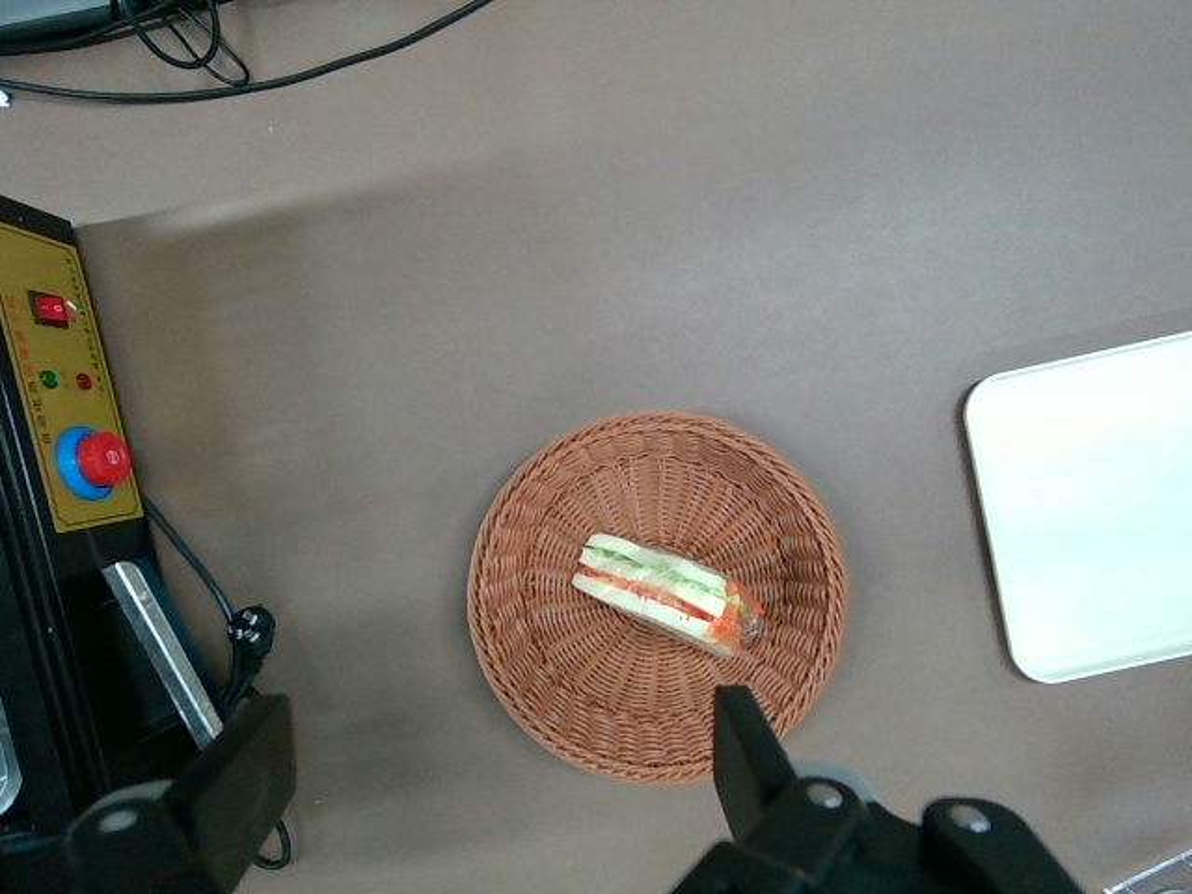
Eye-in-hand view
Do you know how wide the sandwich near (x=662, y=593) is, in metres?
0.052 metres
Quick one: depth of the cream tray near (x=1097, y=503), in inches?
23.6 inches
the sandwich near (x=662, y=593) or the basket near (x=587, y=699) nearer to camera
the sandwich
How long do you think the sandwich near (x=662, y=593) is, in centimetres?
15.4 centimetres
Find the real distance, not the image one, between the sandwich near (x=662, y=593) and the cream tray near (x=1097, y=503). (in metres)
0.385 metres
